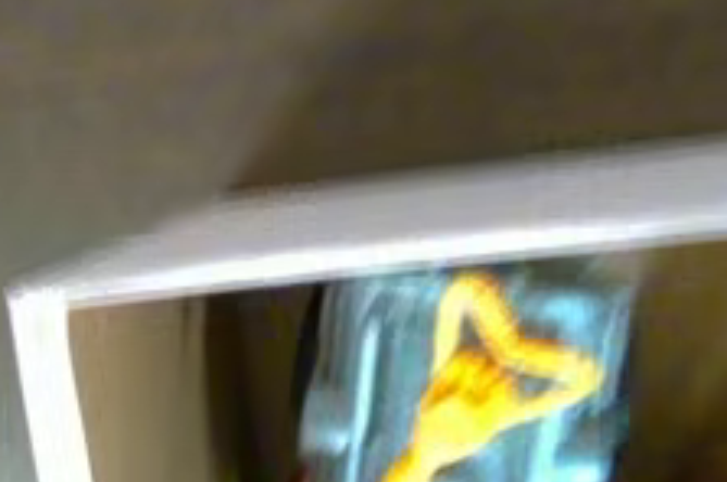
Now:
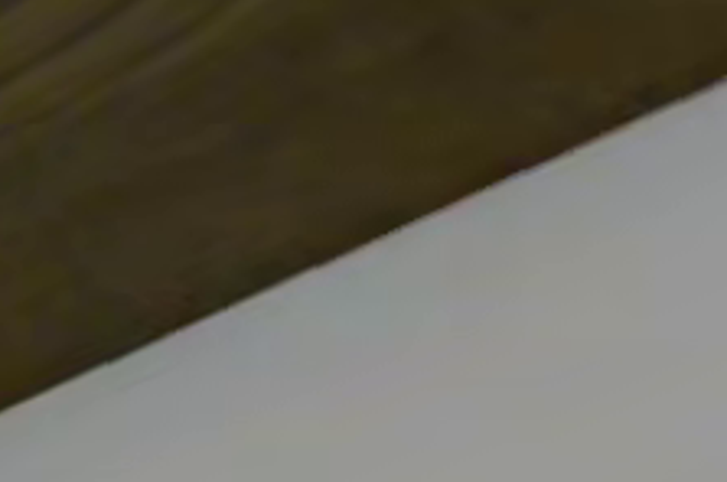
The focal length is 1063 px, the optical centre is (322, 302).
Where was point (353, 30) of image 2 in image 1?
[699, 37]
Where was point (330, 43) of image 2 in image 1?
[684, 39]
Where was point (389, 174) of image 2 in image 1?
[686, 124]
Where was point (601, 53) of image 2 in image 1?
out of view
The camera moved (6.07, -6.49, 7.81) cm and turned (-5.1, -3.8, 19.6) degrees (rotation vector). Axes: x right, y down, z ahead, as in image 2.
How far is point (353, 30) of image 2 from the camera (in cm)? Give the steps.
Match in image 1: (699, 37)
Lens distortion: small
Corrected for the turn = (699, 37) rotated by (5.1, 3.8, -19.6) degrees = (658, -203)
Shift in x = 658 - 353 = 305 px
Pixels from centre = 658 - 322 = 336 px
Depth = (focal length * move right - pixels from centre * move ahead) / shift = (1063 * 6.07 - 336 * 7.81) / 305 = (6452.41 - 2624.16) / 305 = 3828.25 / 305 = 12.6 cm
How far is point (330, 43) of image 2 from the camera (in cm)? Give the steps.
Match in image 1: (684, 39)
Lens distortion: small
Corrected for the turn = (684, 39) rotated by (5.1, 3.8, -19.6) degrees = (643, -195)
Shift in x = 643 - 330 = 313 px
Pixels from centre = 643 - 322 = 321 px
Depth = (focal length * move right - pixels from centre * move ahead) / shift = (1063 * 6.07 - 321 * 7.81) / 313 = (6452.41 - 2507.01) / 313 = 3945.4 / 313 = 12.6 cm
